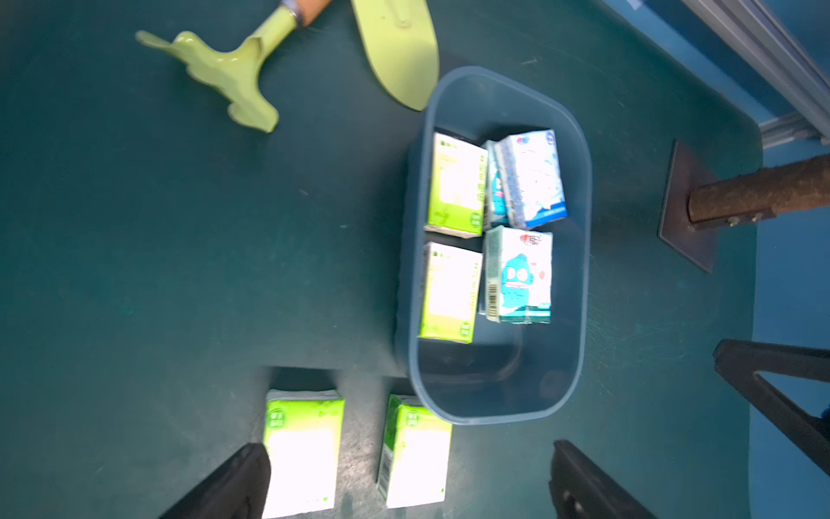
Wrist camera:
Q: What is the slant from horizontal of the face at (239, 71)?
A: 10 deg
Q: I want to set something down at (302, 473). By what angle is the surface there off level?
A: 2 deg
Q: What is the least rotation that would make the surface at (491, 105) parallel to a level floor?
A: 77 deg
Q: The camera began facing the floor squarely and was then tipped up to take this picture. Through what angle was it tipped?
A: 24 deg
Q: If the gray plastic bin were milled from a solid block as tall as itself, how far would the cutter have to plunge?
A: 0.059 m
